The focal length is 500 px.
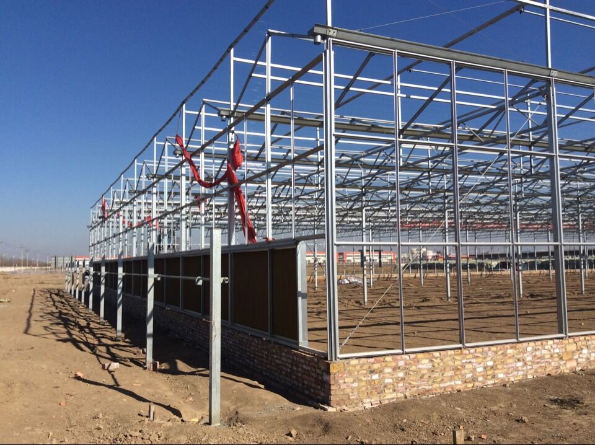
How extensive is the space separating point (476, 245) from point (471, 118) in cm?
661

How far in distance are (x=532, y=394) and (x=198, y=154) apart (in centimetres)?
1130

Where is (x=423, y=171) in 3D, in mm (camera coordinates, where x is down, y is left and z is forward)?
(-1861, -4569, 18359)

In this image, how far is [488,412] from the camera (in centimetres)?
719

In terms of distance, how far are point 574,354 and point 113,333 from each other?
43.2ft

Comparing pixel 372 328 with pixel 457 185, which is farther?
pixel 372 328

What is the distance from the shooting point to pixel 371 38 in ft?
27.9

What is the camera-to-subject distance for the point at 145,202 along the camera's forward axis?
26391 mm

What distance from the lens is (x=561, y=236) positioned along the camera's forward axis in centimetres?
990

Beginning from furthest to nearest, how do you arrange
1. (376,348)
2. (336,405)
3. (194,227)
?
(194,227) → (376,348) → (336,405)

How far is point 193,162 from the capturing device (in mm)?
15086

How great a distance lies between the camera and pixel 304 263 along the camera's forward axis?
828 centimetres

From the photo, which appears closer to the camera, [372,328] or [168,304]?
[372,328]

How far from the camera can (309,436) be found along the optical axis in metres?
6.32

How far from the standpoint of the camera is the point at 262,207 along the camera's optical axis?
25859 millimetres

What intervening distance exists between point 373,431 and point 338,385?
93 centimetres

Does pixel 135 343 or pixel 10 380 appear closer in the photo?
pixel 10 380

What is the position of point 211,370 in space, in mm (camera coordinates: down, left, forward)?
(2076, 1209, 7055)

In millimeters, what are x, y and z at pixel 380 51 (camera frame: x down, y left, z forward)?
(-2968, -1433, 8734)

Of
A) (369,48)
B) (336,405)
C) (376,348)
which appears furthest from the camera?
(376,348)

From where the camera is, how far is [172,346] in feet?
43.5

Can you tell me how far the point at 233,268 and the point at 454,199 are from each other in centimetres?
497

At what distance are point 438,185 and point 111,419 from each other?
20.2 metres
